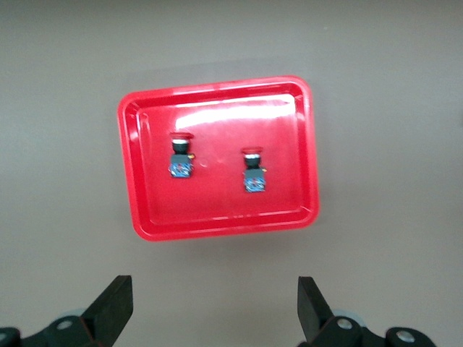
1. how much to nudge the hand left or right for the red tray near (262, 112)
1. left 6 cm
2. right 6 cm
2.
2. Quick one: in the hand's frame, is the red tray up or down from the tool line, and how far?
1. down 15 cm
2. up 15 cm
2.
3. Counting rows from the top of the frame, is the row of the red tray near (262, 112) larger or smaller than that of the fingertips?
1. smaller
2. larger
1.
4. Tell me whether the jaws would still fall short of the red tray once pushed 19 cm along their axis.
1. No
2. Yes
2.
